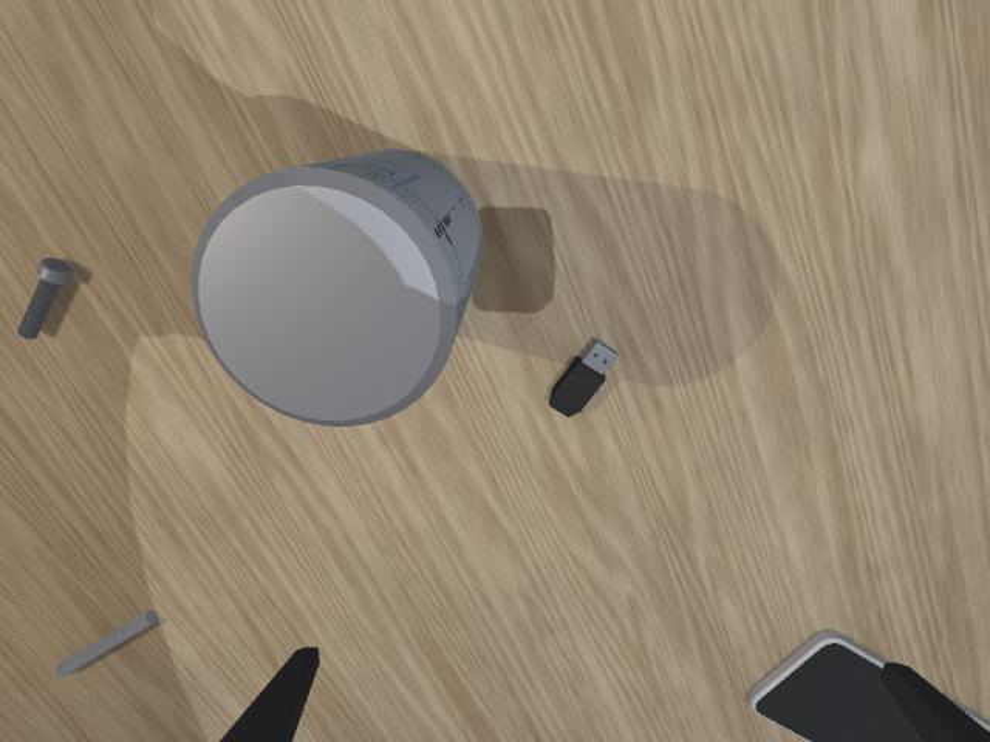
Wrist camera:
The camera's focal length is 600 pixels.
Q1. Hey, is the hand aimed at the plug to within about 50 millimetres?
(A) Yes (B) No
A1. A

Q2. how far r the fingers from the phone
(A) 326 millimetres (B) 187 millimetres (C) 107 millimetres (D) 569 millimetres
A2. A

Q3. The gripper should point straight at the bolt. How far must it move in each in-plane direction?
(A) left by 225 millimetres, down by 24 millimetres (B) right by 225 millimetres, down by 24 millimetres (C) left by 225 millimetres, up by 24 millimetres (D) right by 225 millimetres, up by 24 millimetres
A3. C

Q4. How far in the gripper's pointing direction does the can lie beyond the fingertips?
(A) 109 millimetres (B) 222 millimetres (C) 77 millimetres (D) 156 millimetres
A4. C

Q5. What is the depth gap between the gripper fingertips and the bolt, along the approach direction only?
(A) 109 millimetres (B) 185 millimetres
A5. B

